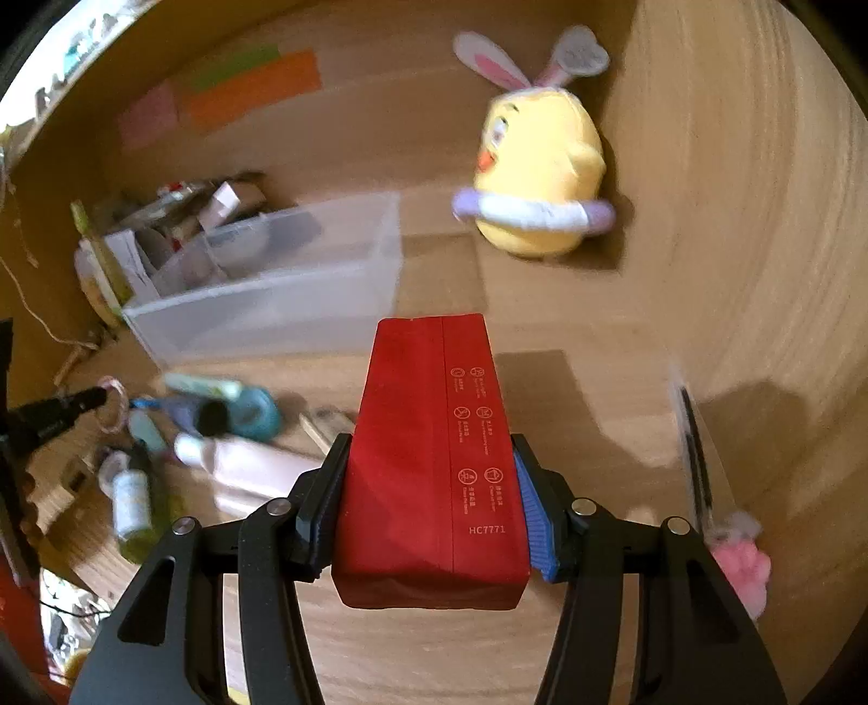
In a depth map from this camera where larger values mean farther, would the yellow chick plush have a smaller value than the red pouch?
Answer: no
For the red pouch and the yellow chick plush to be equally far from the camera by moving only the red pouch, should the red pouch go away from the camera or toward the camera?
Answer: away from the camera
